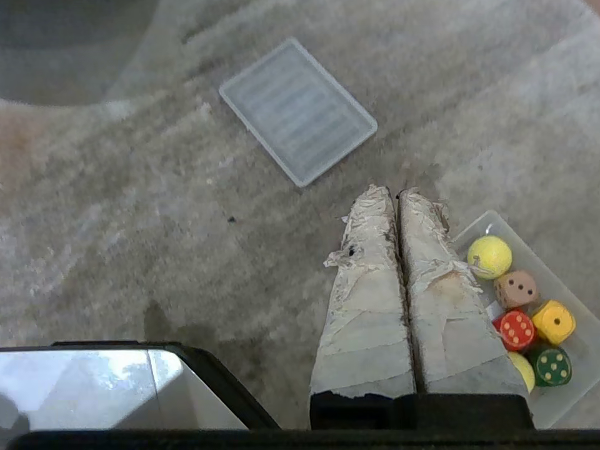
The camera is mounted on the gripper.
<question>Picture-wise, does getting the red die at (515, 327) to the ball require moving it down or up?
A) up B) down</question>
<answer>A</answer>
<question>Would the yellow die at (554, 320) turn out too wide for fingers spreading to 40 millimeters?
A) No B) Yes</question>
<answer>B</answer>
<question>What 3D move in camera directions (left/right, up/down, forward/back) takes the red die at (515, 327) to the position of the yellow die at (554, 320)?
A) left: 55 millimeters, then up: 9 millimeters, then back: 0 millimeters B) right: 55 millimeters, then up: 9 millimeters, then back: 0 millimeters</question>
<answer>B</answer>
